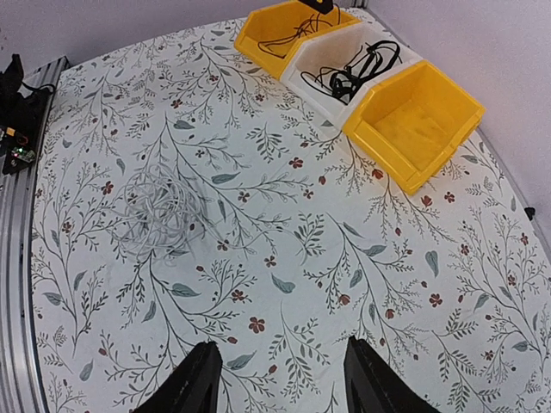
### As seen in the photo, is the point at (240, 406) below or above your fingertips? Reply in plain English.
The point at (240, 406) appears below the fingertips in the photo.

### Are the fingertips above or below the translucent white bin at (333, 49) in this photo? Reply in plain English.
In the photo, the fingertips are below the translucent white bin at (333, 49).

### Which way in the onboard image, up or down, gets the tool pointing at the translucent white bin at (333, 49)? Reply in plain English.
In the picture, up.

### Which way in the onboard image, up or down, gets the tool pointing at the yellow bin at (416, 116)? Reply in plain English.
In the picture, up.

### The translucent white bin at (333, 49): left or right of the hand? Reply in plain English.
Right, judging by the image.

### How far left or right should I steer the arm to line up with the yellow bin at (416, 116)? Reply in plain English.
Something like 21.6 cm right.

